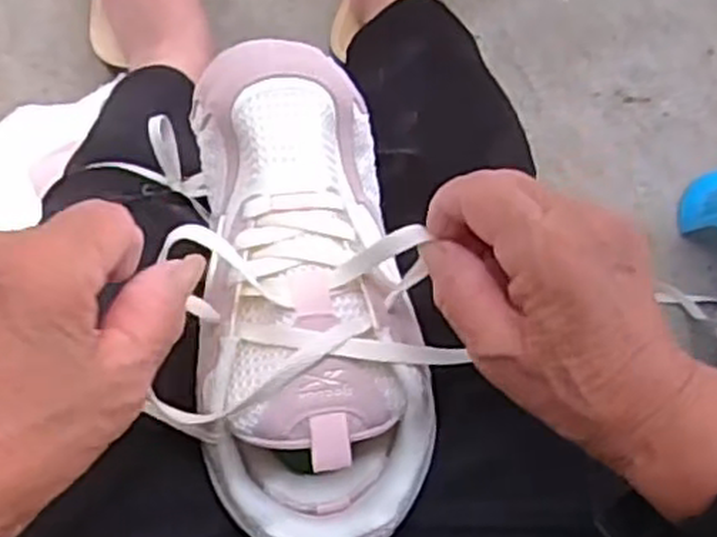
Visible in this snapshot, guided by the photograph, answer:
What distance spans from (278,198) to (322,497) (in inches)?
5.25

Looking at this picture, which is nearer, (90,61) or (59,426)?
(59,426)

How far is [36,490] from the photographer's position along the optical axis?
0.23 m

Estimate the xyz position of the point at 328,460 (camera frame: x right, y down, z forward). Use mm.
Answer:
(-12, 77, 338)

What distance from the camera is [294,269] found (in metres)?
0.35

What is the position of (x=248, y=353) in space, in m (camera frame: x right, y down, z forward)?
(-0.044, 0.035, 0.342)

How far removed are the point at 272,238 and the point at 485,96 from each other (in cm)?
24.5

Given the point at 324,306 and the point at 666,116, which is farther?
the point at 666,116

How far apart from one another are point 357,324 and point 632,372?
0.11 m

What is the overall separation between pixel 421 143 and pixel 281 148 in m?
0.14

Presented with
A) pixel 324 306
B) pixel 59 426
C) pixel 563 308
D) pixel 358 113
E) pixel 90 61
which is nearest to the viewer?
pixel 59 426

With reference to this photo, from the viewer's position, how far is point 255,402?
335 mm

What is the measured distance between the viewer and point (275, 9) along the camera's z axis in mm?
783

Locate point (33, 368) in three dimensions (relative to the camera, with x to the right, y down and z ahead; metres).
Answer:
(-0.087, 0.027, 0.225)

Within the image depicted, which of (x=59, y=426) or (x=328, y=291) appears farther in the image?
(x=328, y=291)

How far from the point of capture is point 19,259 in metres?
0.23

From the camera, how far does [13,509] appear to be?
22.7 cm

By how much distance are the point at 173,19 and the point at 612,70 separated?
1.321ft

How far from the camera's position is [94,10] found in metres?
0.73

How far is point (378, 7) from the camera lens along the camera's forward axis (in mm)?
659

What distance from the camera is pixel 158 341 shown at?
0.26 m

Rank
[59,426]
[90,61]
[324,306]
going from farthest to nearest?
[90,61] > [324,306] > [59,426]

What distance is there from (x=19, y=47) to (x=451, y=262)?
0.57 meters
